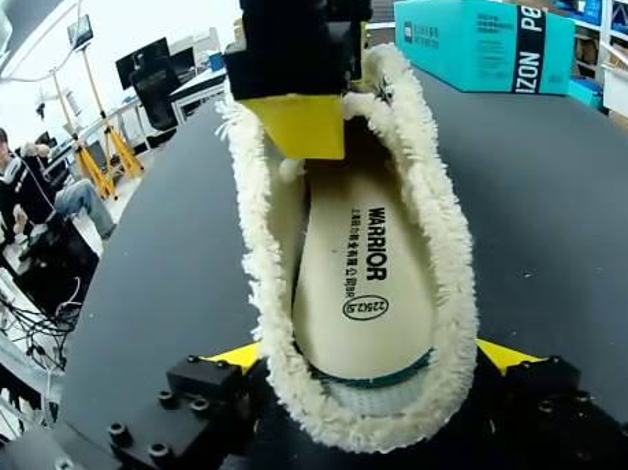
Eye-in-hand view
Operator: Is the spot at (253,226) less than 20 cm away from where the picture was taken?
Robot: yes
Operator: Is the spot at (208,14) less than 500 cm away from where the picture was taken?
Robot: yes
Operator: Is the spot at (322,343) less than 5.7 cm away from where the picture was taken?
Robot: no
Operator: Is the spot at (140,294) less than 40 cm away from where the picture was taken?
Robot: yes
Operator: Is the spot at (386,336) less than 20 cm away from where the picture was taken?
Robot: yes
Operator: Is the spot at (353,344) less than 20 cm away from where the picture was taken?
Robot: yes
